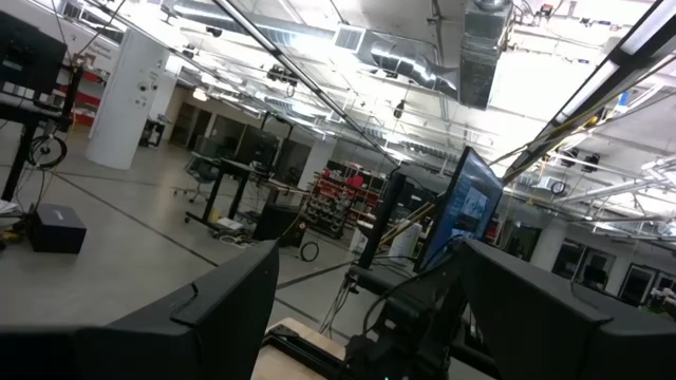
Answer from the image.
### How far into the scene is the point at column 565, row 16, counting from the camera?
259 centimeters

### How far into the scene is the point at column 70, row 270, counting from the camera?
245 centimeters

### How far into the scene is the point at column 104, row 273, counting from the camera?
258 centimeters

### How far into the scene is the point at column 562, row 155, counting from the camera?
513 centimeters

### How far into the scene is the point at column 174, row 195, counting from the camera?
557 centimeters

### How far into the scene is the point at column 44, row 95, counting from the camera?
249 centimeters

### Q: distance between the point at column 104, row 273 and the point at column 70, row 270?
21 centimeters

